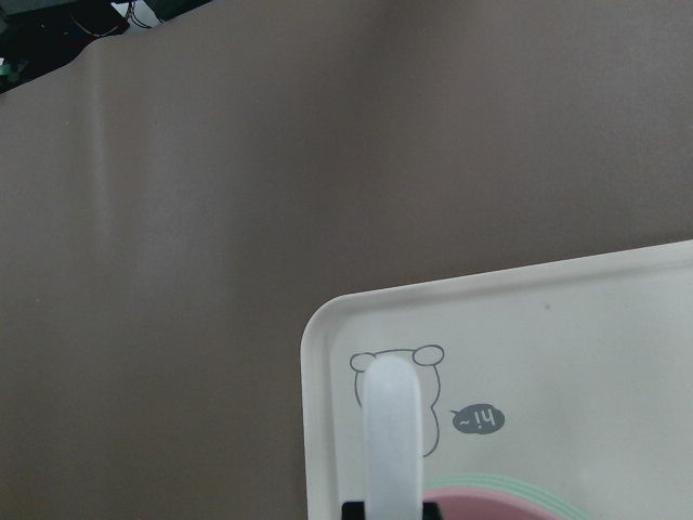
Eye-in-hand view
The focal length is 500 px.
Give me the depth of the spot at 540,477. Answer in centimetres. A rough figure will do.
It's roughly 26cm from the lens.
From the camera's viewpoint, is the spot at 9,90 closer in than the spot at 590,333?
No.
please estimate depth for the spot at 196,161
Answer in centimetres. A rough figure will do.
41cm from the camera.
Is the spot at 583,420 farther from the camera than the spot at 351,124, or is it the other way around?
I think the spot at 351,124.
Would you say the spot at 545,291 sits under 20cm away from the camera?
No.
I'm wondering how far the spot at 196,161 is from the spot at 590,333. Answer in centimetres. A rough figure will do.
Best guess: 31cm.
